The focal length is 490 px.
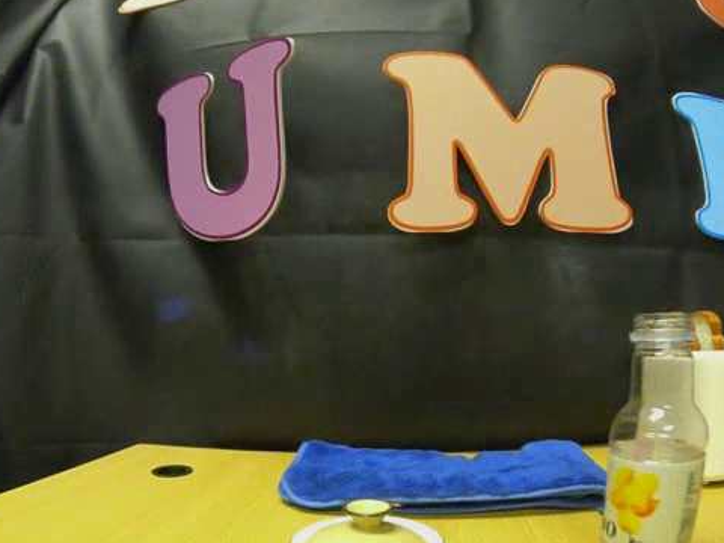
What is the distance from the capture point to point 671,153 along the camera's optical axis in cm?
61.3

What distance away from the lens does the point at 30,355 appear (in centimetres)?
61.5

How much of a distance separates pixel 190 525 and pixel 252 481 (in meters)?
0.147

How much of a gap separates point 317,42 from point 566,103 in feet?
1.307

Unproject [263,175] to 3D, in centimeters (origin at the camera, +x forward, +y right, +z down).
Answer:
(60.1, -12.7, -14.2)

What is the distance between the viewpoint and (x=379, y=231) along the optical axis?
0.648 metres

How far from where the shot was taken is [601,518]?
1.089 ft

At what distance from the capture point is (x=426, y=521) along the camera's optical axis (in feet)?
1.184

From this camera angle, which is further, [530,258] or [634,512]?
[530,258]

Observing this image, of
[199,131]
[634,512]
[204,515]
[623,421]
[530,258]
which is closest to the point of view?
[634,512]

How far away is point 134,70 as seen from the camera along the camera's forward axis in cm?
74.8

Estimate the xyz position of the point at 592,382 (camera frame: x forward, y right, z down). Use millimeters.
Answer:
(587, 314, 164)

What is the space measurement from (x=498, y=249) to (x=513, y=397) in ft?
0.748

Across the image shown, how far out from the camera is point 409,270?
63.8 cm

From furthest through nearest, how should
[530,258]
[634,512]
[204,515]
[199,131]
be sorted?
[199,131] → [530,258] → [204,515] → [634,512]

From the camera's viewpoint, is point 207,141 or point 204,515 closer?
point 204,515

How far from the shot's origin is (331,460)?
1.586 feet

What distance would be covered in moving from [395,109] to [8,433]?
806mm

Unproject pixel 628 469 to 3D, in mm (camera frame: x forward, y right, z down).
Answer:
(209, 143, 117)

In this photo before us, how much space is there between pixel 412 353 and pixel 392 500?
27.4 cm

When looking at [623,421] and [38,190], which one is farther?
[38,190]

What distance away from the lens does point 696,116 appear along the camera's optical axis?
2.022ft

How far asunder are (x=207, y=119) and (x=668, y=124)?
2.299 feet
